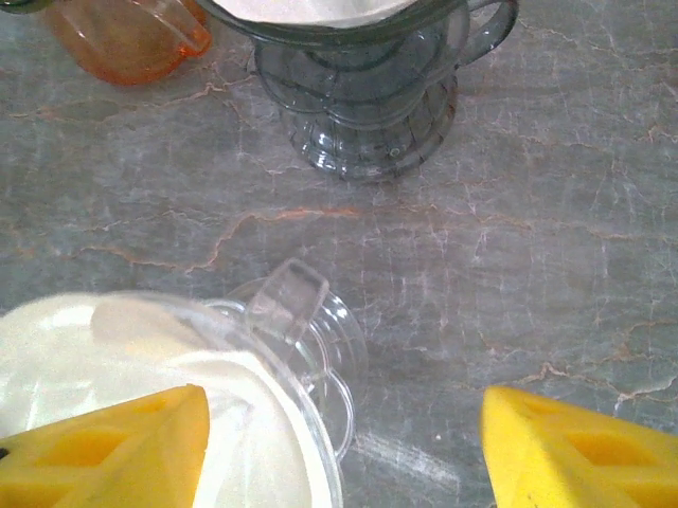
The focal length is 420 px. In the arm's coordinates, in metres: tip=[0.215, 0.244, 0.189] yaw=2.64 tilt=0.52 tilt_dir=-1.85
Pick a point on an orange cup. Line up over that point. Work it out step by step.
Orange cup: pixel (137, 42)
Where the gripper would land: (377, 319)
Gap right in the image ≈ -0.143 m
Gap up in the image ≈ 0.171 m
Image right, in the arm's axes = (cos(yaw), sin(yaw)) = (cos(2.64), sin(2.64)) = (-0.877, 0.481)
Image up, in the arm's axes = (-sin(yaw), cos(yaw)) = (-0.481, -0.877)
Move = gap right × image right + gap up × image up = -0.143 × (-0.877, 0.481) + 0.171 × (-0.481, -0.877) = (0.043, -0.219) m
New position = tip + move = (0.215, 0.244) + (0.043, -0.219) = (0.258, 0.025) m
Length of the move = √(0.043² + (-0.219)²) = 0.223 m
Lined up to begin with (within 0.02 m)? 0.223 ≥ 0.02, so no
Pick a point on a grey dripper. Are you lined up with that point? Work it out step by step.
Grey dripper: pixel (359, 118)
Where the gripper would land: (377, 319)
Gap right in the image ≈ -0.003 m
Gap up in the image ≈ 0.095 m
Image right, in the arm's axes = (cos(yaw), sin(yaw)) = (cos(2.64), sin(2.64)) = (-0.877, 0.481)
Image up, in the arm's axes = (-sin(yaw), cos(yaw)) = (-0.481, -0.877)
Move = gap right × image right + gap up × image up = -0.003 × (-0.877, 0.481) + 0.095 × (-0.481, -0.877) = (-0.043, -0.085) m
New position = tip + move = (0.215, 0.244) + (-0.043, -0.085) = (0.172, 0.159) m
Length of the move = √((-0.043)² + (-0.085)²) = 0.095 m
Lined up (within 0.02 m)? 0.095 ≥ 0.02, so no
